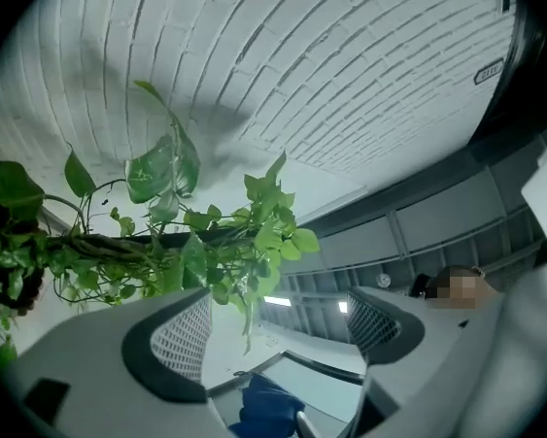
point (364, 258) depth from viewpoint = 188.0 centimeters.
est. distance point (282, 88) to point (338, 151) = 53.4 centimeters.
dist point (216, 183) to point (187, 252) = 61.6 centimeters.
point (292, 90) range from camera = 38.1 centimeters.
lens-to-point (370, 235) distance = 182.4 centimeters.
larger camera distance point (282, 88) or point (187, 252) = Point (282, 88).
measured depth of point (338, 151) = 76.8 centimeters.
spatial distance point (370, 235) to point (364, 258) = 35.6 centimeters.
